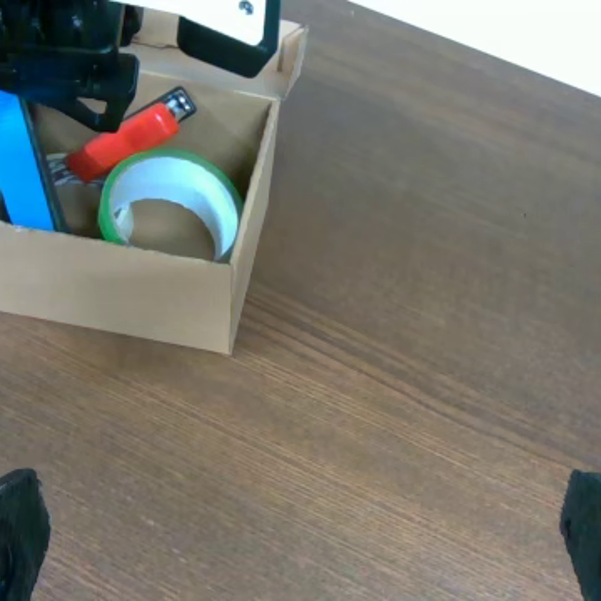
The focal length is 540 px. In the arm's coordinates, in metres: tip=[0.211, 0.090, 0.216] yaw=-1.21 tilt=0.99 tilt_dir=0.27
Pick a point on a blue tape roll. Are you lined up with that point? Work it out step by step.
Blue tape roll: pixel (22, 174)
Where the gripper would land if lowered straight down: (246, 589)
Offset right in the image ≈ -0.146 m
Offset up in the image ≈ 0.202 m
Image right, in the arm's axes = (cos(yaw), sin(yaw)) = (cos(-1.21), sin(-1.21)) = (0.353, -0.936)
Image up, in the arm's axes = (-sin(yaw), cos(yaw)) = (0.936, 0.353)
Move = offset right · image right + offset up · image up = -0.146 · (0.353, -0.936) + 0.202 · (0.936, 0.353) = (0.138, 0.208) m
Target = tip + move = (0.211, 0.090) + (0.138, 0.208) = (0.349, 0.298) m
Distance to move = √(0.138² + 0.208²) = 0.250 m
Lined up (within 0.02 m)? 0.250 ≥ 0.02, so no
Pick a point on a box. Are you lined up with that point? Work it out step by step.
Box: pixel (67, 277)
Where the gripper would land if lowered straight down: (246, 589)
Offset right in the image ≈ -0.112 m
Offset up in the image ≈ 0.145 m
Image right, in the arm's axes = (cos(yaw), sin(yaw)) = (cos(-1.21), sin(-1.21)) = (0.353, -0.936)
Image up, in the arm's axes = (-sin(yaw), cos(yaw)) = (0.936, 0.353)
Move = offset right · image right + offset up · image up = -0.112 · (0.353, -0.936) + 0.145 · (0.936, 0.353) = (0.096, 0.156) m
Target = tip + move = (0.211, 0.090) + (0.096, 0.156) = (0.307, 0.246) m
Distance to move = √(0.096² + 0.156²) = 0.183 m
Lined up (within 0.02 m)? 0.183 ≥ 0.02, so no
